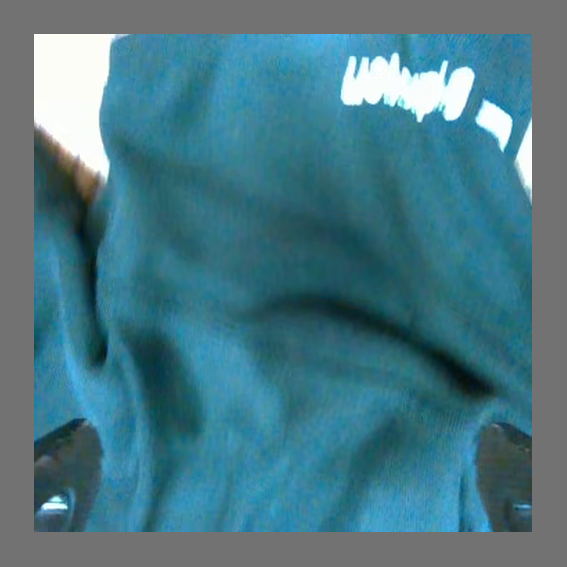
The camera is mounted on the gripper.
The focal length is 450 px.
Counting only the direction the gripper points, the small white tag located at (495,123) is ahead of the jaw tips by 0.077 m.
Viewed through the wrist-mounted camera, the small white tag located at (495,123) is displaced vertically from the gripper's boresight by 0.058 m up.
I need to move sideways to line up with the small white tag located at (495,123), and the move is 0.065 m to the right.
